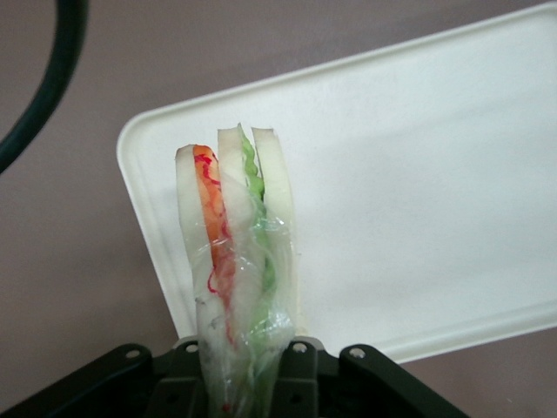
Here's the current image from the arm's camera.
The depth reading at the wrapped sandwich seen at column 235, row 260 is 5.3in.
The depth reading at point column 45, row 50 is 10.6in.
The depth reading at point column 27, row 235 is 11.7in.
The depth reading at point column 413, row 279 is 12.0in.
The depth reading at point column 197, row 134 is 10.9in.
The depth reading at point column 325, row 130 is 11.0in.
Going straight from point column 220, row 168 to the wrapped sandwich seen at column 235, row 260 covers 1.9in.
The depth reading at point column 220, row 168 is 6.3in.
